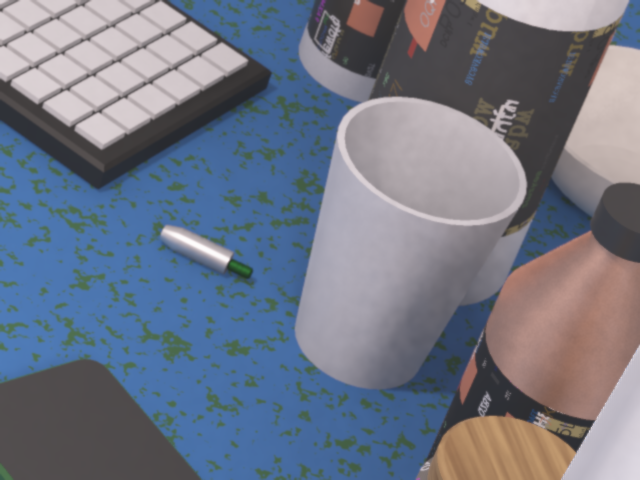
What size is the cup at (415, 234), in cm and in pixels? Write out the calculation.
True span ≈ 12.2 cm
Edges: (381, 388), (444, 106)
Span in the image = √((444 − 381)² + (388 − 106)²) = 289 px
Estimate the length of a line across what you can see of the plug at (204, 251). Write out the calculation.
True span ≈ 4.3 cm
Edges: (162, 231), (251, 274)
Span in the image = √((251 − 162)² + (274 − 231)²) = 99 px
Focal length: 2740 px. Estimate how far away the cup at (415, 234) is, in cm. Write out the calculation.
Depth = focal length × true span / span in the image = 2740 × 12.2 / 289 = 115.7 cm
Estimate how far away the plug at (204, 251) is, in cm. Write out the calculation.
Depth = focal length × true span / span in the image = 2740 × 4.3 / 99 = 119.0 cm
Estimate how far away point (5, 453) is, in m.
1.058
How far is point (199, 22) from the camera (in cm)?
131.0
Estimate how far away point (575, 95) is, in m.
1.163
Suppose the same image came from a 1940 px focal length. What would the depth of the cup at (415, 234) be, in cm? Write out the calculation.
Depth = focal length × true span / span in the image = 1940 × 12.2 / 289 = 81.9 cm
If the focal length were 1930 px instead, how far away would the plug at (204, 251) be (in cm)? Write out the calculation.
Depth = focal length × true span / span in the image = 1930 × 4.3 / 99 = 83.8 cm
